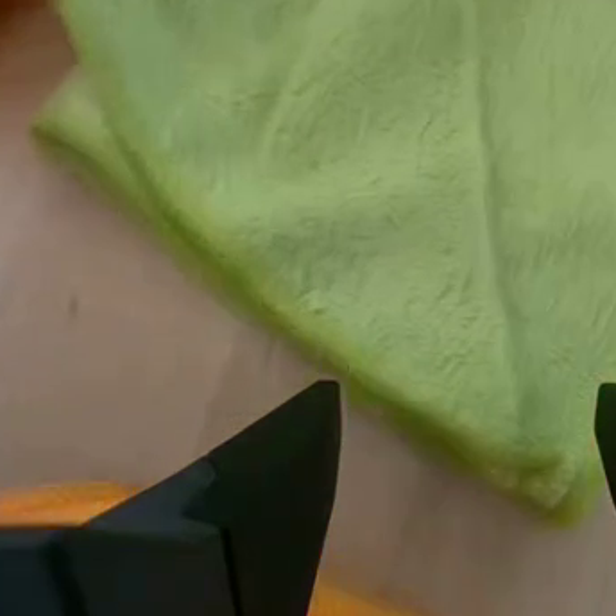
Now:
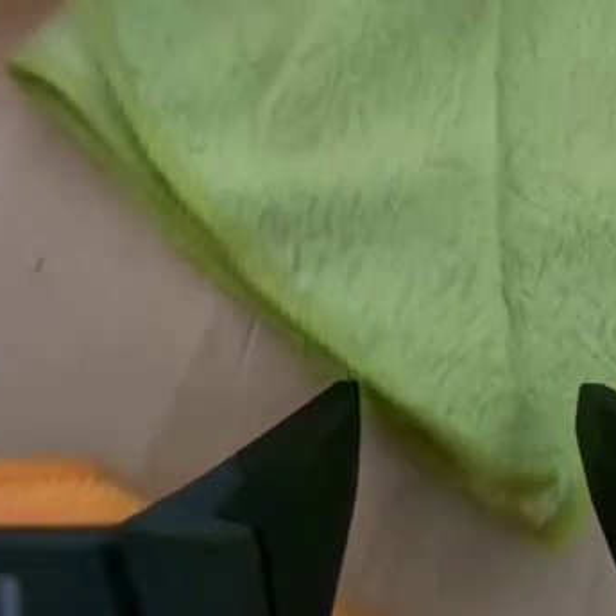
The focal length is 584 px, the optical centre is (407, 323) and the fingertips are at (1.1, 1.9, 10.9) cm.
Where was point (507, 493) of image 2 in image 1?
[518, 478]
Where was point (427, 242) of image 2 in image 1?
[425, 252]
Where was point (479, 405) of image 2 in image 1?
[484, 399]
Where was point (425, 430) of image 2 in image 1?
[435, 426]
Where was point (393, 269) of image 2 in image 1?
[396, 280]
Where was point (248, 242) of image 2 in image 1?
[260, 267]
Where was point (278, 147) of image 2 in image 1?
[281, 176]
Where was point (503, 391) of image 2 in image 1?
[506, 384]
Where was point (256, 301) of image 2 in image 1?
[273, 321]
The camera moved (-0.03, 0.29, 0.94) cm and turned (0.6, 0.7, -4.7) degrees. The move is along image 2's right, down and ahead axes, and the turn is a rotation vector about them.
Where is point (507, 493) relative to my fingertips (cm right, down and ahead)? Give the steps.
Same point in image 1: (518, 478)
Lens distortion: small
With the camera's turn undone = (518, 478) rotated by (-0.6, -0.7, 4.7) degrees = (498, 493)
Shift in x = 498 - 507 = -9 px, too small to triangulate
Depth ≈ 11.6 cm
Right of the camera = (x - centre x) · depth / focal length = (507 - 407) · 11.6 / 584 = 2.0 cm
Down from the camera = (y - centre y) · depth / focal length = (493 - 323) · 11.6 / 584 = 3.4 cm
Offset = (right, down, depth) - fingertips = (2.0, 3.4, 11.6) - (1.1, 1.9, 10.9) = (0.9, 1.5, 0.7) cm
Is that point where the fingertips would close? maybe
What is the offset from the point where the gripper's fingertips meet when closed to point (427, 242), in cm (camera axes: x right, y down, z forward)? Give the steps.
Same point in image 1: (425, 252)
Lens distortion: small
With the camera's turn undone = (425, 252) rotated by (-0.6, -0.7, 4.7) degrees = (423, 260)
Shift in y = 260 - 242 = 18 px
Pixels from centre = 260 - 323 = -63 px
Depth = (focal length · move down - pixels from centre · move ahead) / shift = (584 · 0.29 - (-63) · 0.94) / 18 = (169.36 - (-59.22)) / 18 = 228.58 / 18 = 12.7 cm
Right of the camera = (x - centre x) · depth / focal length = (427 - 407) · 12.7 / 584 = 0.4 cm
Down from the camera = (y - centre y) · depth / focal length = (242 - 323) · 12.7 / 584 = -1.8 cm
Offset = (right, down, depth) - fingertips = (0.4, -1.8, 12.7) - (1.1, 1.9, 10.9) = (-0.7, -3.7, 1.8) cm
Is that point where the fingertips would close? no
